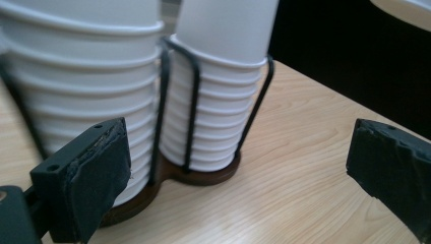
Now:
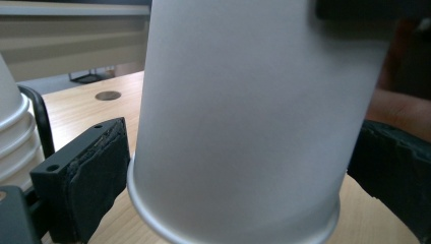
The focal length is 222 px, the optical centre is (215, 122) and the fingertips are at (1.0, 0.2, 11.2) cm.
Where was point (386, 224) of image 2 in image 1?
out of view
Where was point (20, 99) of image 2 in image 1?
[264, 57]
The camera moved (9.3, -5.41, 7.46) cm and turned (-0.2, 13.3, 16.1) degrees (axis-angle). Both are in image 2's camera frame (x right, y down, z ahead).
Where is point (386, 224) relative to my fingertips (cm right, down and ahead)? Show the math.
Match in image 1: out of view, so can't triangulate
Depth by eye ~ 24.0 cm
Right of the camera ~ 18.8 cm
Down from the camera ~ 11.2 cm
Offset = (right, down, depth) - fingertips = (18.8, 11.2, 24.0) - (1.0, 0.2, 11.2) = (17.8, 11.0, 12.8) cm
Between the fingers? no
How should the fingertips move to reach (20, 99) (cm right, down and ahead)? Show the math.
Match in image 1: (264, 57)
Lens distortion: small
Without the rotation = (264, 57) rotated by (0.2, -13.3, -16.1) degrees = (193, 53)
Disparity in x = 193 - 20 = 173 px
Pixels from centre = 193 - 215 = -22 px
Depth = (focal length * move right - pixels from centre * move ahead) / disparity = (222 * 9.3 - (-22) * 7.46) / 173 = (2064.6 - (-164.12)) / 173 = 2228.72 / 173 = 12.9 cm
Right of the camera ~ -11.5 cm
Down from the camera ~ -1.4 cm
Offset = (right, down, depth) - fingertips = (-11.5, -1.4, 12.9) - (1.0, 0.2, 11.2) = (-12.5, -1.6, 1.7) cm
Between the fingers? no
